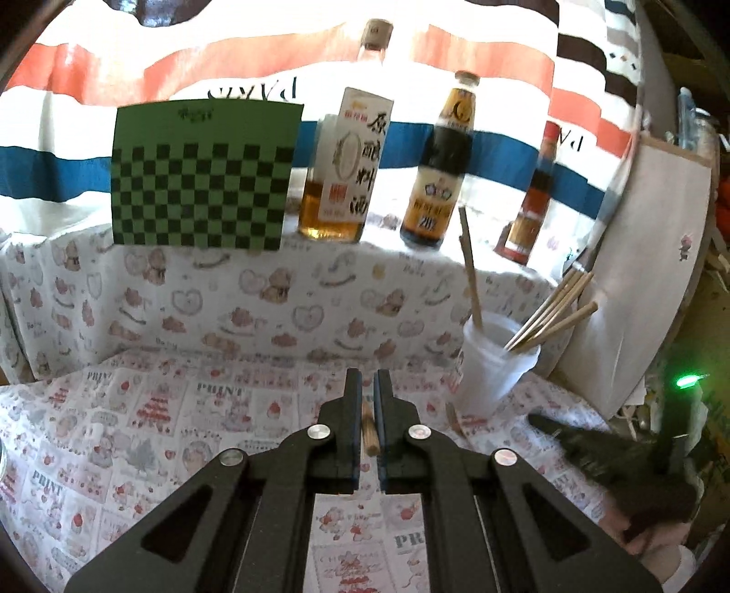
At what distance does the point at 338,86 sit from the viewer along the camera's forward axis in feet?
0.685

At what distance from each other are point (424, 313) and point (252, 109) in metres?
0.298

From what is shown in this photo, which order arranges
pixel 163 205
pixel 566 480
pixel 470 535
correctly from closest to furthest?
1. pixel 470 535
2. pixel 163 205
3. pixel 566 480

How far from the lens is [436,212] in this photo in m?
0.325

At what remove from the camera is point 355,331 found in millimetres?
337

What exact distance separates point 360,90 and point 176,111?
0.167 meters

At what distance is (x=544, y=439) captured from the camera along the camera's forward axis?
0.281 meters

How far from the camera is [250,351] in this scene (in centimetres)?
30.8

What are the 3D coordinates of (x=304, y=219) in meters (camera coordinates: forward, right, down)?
(0.278, -0.061, -0.089)

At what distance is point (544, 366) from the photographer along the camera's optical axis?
1.594ft

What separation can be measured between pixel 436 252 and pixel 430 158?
12.0 cm

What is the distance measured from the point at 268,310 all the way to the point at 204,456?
16.3 cm

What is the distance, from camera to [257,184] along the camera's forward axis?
20.5 cm

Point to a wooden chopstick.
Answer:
[368,428]

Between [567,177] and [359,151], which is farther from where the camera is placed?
[567,177]

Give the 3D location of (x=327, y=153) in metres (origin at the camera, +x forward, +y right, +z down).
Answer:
(0.240, -0.034, -0.144)

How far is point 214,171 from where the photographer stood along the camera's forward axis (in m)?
0.187

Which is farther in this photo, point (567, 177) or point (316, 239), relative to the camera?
point (567, 177)
